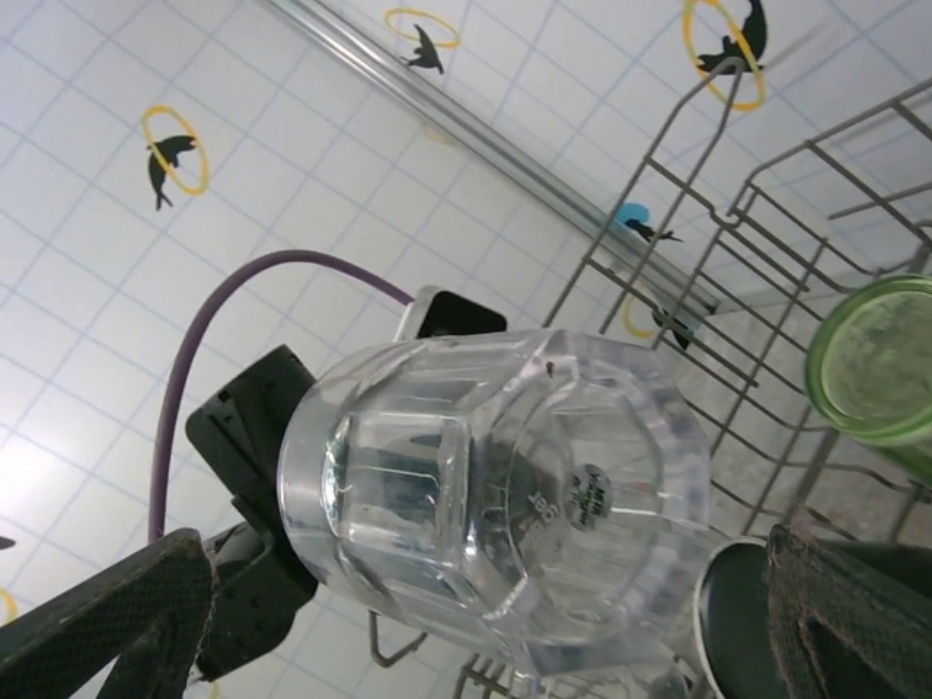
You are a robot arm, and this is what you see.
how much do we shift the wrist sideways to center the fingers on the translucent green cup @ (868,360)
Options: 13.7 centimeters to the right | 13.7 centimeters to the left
13.7 centimeters to the right
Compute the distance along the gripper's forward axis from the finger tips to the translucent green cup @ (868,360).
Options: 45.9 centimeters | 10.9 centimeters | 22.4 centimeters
10.9 centimeters
